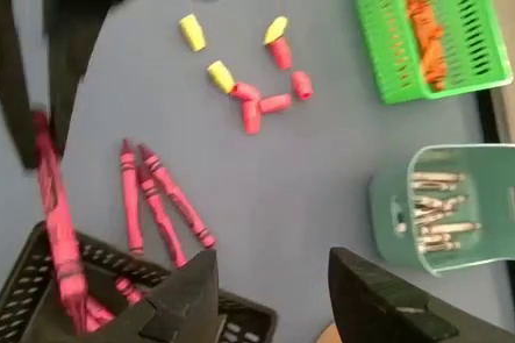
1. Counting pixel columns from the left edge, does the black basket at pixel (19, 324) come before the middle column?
yes
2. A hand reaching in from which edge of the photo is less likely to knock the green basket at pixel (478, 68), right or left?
left
